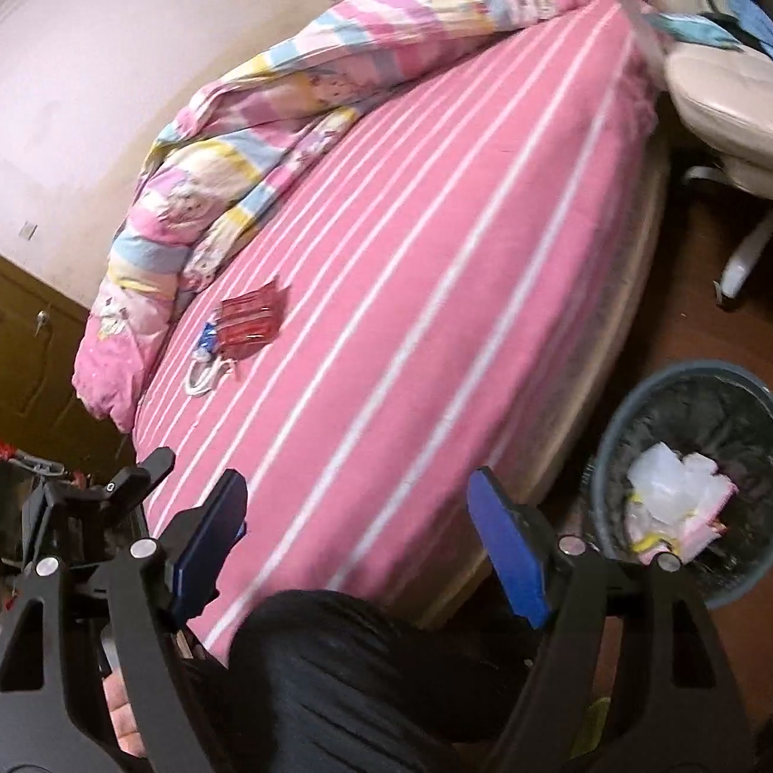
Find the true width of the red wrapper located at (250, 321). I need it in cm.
10.8 cm

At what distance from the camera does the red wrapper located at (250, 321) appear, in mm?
480 mm

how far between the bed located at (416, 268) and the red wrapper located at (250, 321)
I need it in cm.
24.4 cm

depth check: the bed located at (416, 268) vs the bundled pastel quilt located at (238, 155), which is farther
The bundled pastel quilt

